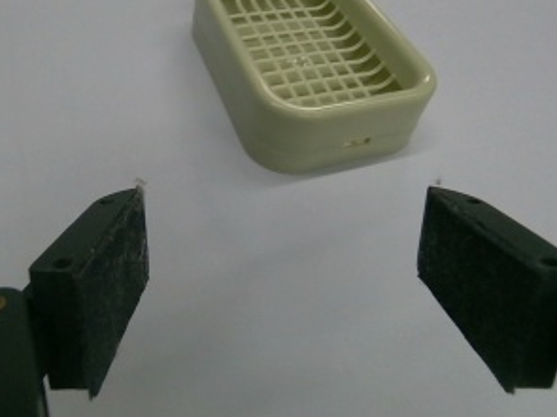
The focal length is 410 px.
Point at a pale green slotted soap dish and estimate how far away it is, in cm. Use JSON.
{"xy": [323, 76], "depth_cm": 20.3}
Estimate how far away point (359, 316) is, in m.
0.143
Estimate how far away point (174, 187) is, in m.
0.168
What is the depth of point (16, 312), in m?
0.062
